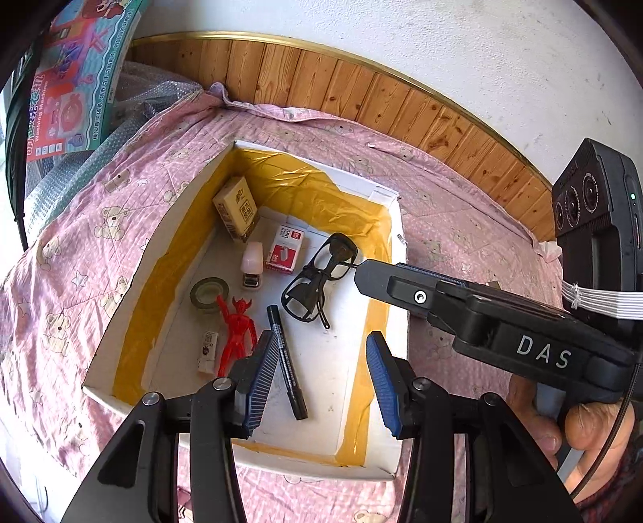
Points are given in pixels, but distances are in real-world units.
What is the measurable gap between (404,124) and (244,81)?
17.01 inches

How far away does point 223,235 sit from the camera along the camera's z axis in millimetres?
324

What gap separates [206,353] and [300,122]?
0.564 m

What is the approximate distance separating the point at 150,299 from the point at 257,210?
0.682ft

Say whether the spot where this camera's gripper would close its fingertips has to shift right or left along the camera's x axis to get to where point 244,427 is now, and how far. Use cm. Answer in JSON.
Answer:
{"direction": "left", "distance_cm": 2.4}

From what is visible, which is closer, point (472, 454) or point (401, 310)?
point (472, 454)

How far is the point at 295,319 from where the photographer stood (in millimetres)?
294

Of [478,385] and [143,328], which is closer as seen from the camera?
[143,328]

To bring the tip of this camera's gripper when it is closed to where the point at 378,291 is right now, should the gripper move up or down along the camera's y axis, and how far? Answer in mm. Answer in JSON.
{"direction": "up", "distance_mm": 26}

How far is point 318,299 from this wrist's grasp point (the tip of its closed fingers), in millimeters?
166

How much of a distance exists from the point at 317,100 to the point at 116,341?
2.070 feet

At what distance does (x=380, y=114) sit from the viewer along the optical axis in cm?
51.4

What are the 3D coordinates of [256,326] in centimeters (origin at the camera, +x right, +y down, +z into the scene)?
(-7.6, 6.2, 27.5)

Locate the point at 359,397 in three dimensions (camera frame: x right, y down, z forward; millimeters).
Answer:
(38, 126, 226)

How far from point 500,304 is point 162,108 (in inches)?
26.14

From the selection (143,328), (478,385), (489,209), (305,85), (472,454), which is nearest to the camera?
(472,454)

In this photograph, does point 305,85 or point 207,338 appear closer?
point 207,338

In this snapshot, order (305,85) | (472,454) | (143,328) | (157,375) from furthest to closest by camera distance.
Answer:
(305,85) > (157,375) > (143,328) > (472,454)

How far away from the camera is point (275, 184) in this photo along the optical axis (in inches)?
12.25

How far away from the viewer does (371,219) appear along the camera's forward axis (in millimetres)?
334

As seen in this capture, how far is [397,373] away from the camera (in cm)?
8.6

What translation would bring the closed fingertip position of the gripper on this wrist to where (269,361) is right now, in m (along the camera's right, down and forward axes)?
(-0.022, 0.004, -0.030)

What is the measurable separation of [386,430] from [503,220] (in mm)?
788

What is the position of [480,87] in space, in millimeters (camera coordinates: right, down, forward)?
(389, -452, 380)

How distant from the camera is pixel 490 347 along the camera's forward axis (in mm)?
60

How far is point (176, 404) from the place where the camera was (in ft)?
0.221

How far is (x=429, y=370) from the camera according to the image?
1.007 ft
